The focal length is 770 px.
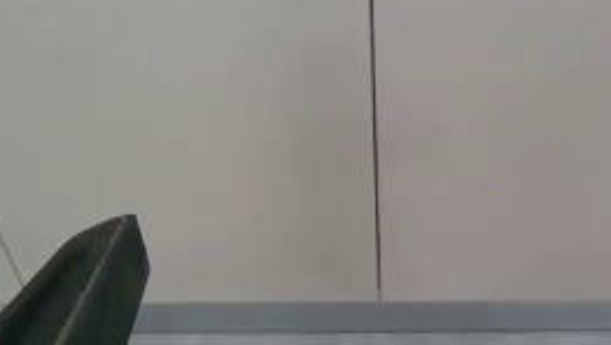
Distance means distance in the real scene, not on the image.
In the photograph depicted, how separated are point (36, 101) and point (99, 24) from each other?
0.108 m

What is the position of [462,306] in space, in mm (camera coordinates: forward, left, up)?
(951, -205, -173)

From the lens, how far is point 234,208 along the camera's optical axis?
0.795 metres

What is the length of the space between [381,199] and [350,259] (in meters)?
0.093

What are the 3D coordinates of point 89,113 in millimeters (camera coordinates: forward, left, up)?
(730, 198, 53)

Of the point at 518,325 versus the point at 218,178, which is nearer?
the point at 218,178

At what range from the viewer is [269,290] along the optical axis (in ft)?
2.861

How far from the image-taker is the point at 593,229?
2.561ft

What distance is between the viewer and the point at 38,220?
0.821m

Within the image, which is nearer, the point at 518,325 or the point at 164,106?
the point at 164,106

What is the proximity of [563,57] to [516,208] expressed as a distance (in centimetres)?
17.9

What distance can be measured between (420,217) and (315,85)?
19.2 centimetres

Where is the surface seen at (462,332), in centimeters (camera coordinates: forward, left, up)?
(97.6, -21.1, -21.2)

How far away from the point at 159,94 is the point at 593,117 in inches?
15.76

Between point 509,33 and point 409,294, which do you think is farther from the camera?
point 409,294

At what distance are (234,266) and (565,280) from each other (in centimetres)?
37.7

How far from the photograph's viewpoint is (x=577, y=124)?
697mm

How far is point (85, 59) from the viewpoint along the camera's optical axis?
27.28 inches

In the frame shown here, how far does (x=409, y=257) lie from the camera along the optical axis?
0.826m

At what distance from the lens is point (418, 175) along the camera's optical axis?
75.2 centimetres

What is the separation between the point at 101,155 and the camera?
29.96 inches
